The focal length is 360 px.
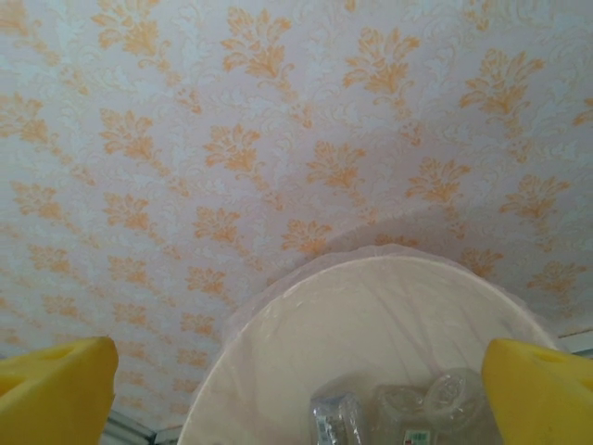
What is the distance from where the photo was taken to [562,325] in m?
0.447

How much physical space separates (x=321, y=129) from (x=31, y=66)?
238mm

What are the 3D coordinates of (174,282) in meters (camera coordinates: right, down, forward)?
(-0.155, 0.077, 0.446)

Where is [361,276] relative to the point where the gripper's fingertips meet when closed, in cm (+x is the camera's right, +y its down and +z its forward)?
(5.1, 1.3, 21.0)

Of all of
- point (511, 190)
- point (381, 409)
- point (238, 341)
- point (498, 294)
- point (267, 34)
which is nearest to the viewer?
point (498, 294)

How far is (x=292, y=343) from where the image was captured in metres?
0.337

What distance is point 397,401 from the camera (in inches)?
15.13

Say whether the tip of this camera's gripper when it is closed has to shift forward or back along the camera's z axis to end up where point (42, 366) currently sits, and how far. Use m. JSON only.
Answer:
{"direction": "back", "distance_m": 0.020}

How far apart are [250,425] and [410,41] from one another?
33.7 centimetres

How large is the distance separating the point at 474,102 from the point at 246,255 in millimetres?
270

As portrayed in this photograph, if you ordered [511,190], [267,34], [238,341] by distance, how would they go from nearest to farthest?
[267,34], [238,341], [511,190]

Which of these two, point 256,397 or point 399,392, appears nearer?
point 256,397

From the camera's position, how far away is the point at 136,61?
0.279m

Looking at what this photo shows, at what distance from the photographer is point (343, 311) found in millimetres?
332

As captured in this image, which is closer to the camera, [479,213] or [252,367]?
[252,367]

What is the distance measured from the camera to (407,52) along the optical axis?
26.4cm

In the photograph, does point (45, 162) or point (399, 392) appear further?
point (399, 392)

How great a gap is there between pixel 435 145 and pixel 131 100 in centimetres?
26.0

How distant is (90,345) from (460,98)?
29.3 centimetres

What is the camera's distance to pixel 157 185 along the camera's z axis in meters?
0.354

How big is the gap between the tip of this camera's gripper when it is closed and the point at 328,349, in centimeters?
27.6

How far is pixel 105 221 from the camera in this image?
38.8 cm

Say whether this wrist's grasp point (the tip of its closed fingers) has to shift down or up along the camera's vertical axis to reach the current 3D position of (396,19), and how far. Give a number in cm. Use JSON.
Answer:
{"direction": "up", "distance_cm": 17.5}

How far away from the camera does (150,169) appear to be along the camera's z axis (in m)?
0.342

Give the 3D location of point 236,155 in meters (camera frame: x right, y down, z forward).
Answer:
(-0.057, -0.058, 0.327)

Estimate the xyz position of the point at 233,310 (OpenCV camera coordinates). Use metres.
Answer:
(-0.087, 0.118, 0.473)
